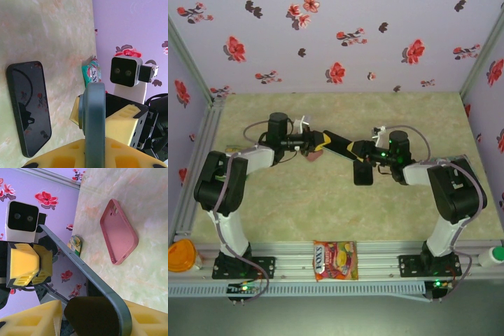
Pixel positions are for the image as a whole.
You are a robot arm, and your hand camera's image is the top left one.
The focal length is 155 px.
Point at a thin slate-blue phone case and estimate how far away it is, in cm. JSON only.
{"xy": [94, 112], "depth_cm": 5.8}
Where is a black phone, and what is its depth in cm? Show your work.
Position in the image: (28, 108)
Endpoints: (23, 62), (36, 153)
Span in pixels = √((36 - 23)² + (153 - 62)²) = 92 px
Physical span ≈ 15.1 cm
Distance = focal length · physical span / span in pixels = 155 · 15.1 / 92 = 25.4 cm
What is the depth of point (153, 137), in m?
0.292
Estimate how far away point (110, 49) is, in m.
0.700
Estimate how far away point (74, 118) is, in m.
0.179
